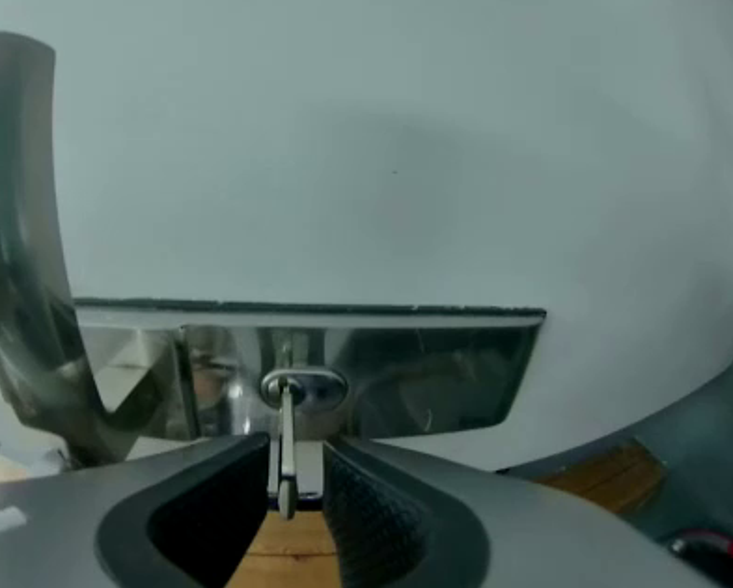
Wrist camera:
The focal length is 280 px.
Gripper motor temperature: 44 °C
Please tell me the depth of the round keyhole seen at (x=303, y=389) as seen from the camera. approx. 12.8 cm
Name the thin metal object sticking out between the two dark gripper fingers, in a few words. A metal key
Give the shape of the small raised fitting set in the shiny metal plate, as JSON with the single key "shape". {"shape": "oval"}
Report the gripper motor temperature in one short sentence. The gripper motor temperature is 44 °C.
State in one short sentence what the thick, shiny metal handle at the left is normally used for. It is normally gripped to pull or push something.
